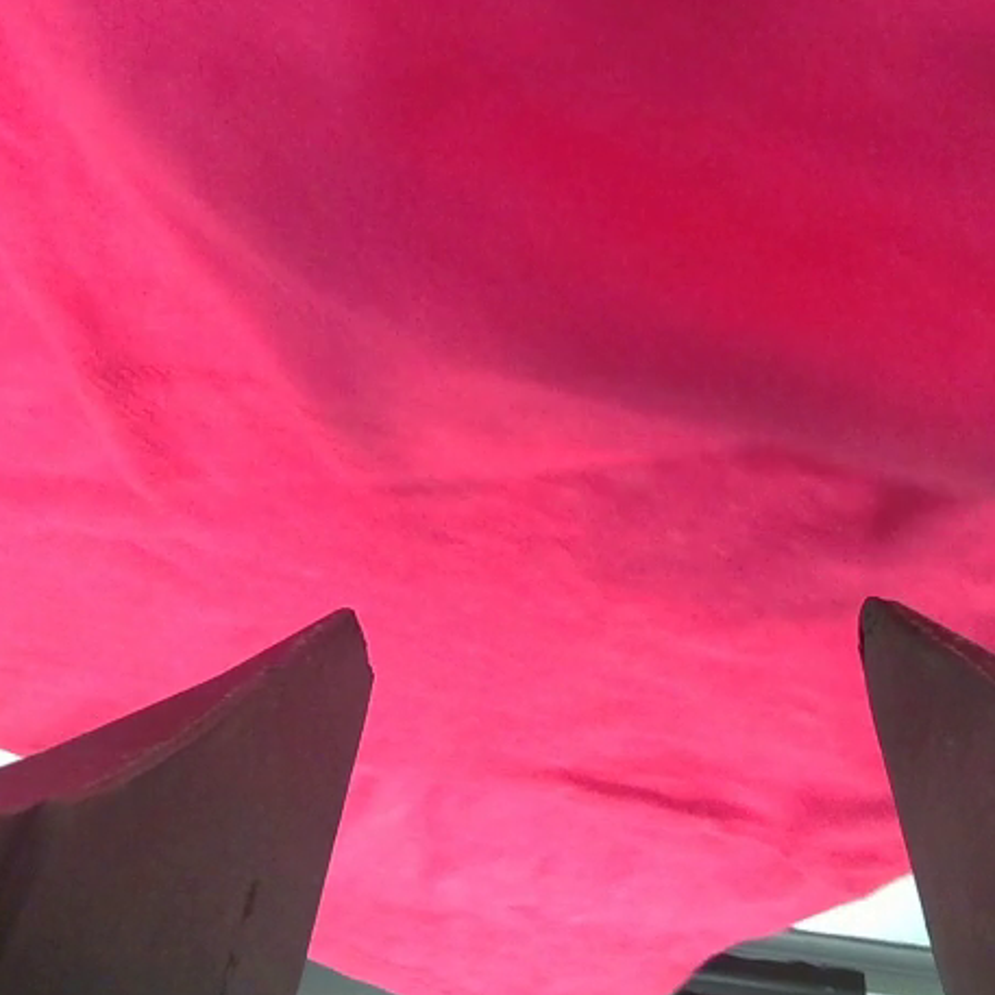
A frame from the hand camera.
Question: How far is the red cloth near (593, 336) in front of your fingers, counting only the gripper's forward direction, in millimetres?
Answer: 31 millimetres.

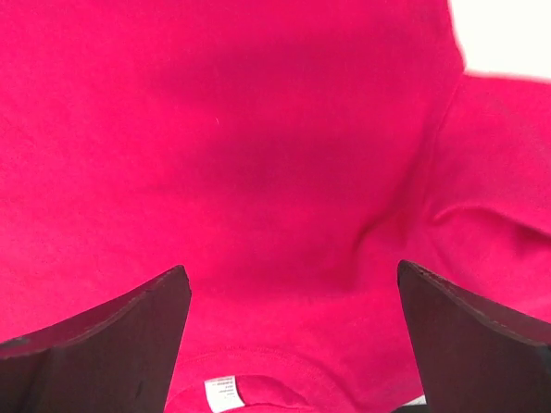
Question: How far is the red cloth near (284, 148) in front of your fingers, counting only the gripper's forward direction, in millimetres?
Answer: 99 millimetres.

